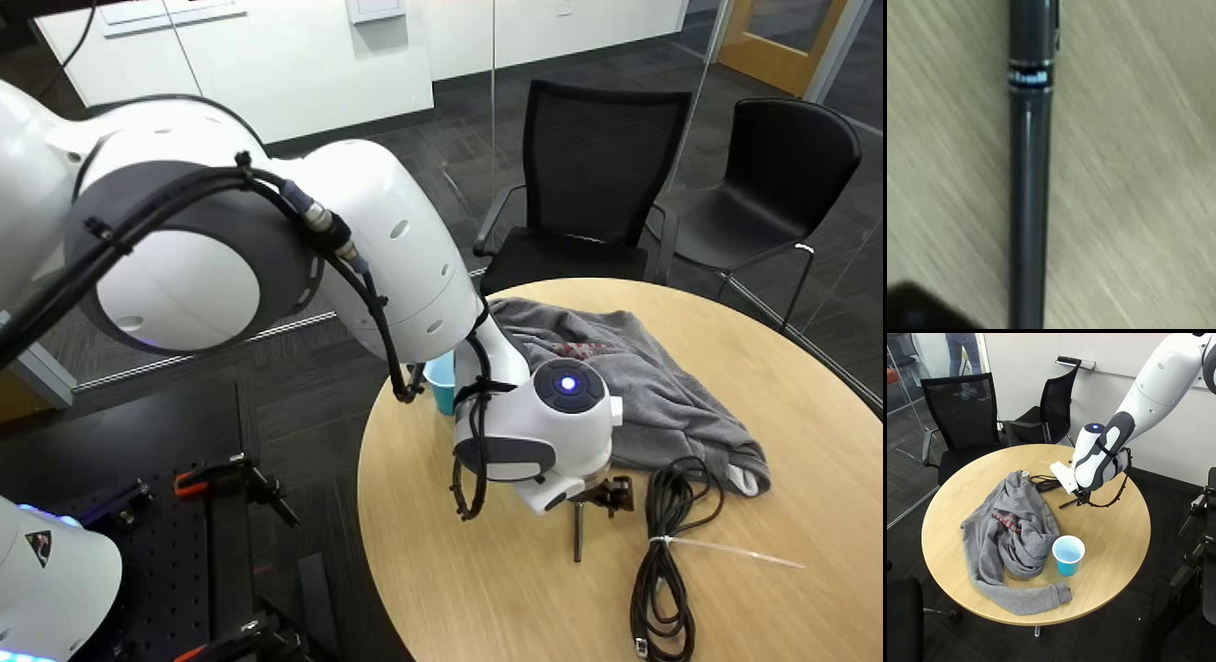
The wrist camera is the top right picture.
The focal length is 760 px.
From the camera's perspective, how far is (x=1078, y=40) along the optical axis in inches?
7.23

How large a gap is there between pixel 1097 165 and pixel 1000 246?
0.032m

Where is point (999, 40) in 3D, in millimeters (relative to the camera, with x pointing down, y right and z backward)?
(-29, -12, -178)

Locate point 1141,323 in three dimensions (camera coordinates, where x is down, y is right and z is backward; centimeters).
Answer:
(4.3, 2.3, -21.9)

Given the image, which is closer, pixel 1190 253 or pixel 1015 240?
pixel 1015 240

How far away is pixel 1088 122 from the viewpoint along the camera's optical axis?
192mm

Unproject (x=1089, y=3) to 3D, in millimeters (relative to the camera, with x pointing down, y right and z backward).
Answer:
(-38, 9, -181)

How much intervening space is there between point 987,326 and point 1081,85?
6.9 centimetres

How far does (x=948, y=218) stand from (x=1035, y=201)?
2.3 centimetres

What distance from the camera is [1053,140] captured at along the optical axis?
0.191 meters

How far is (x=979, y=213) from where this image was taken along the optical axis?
0.193 metres

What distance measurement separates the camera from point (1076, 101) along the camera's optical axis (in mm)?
189

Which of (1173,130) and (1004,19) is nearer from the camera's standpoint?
(1004,19)

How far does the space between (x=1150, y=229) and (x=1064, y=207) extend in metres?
0.025

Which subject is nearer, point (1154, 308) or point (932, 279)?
point (932, 279)

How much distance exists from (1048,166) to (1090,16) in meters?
0.037

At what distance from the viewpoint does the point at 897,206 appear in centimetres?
18.6

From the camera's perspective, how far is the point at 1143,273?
0.700ft

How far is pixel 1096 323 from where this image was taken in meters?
0.215

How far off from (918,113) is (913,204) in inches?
0.94

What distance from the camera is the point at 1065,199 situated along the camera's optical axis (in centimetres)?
19.9
